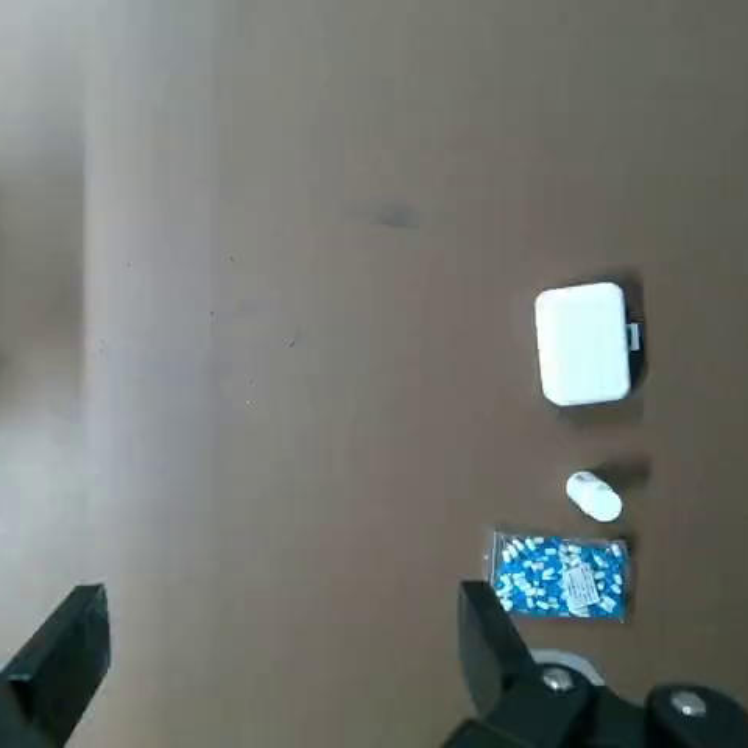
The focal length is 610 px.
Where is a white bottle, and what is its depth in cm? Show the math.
Location: (591, 494)
Edge pixels: (572, 474), (615, 517)
Apparent size = sqrt((615 - 572)^2 + (517 - 474)^2) = 61 px
Real size: about 5.7 cm
Depth = focal length * real size / apparent size = 610 * 5.7 / 61 = 57.0 cm
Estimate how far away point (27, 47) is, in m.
0.570
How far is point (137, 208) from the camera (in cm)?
58.3
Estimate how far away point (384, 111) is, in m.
0.559
